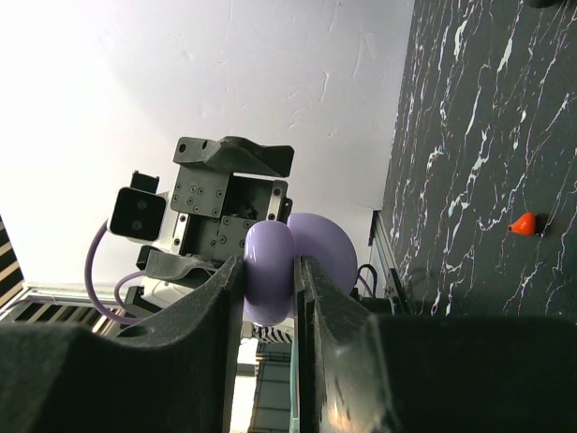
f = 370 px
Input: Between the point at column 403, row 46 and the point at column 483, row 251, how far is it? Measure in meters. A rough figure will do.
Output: approx 0.49 m
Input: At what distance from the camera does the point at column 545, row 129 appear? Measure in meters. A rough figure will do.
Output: About 0.25 m from the camera.
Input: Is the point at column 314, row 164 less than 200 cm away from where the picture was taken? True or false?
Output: true
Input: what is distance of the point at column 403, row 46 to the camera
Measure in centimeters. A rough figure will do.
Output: Approximately 68 cm.
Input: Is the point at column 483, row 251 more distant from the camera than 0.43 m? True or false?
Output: false
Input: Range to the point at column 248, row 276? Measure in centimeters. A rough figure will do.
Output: It's about 14 cm away.
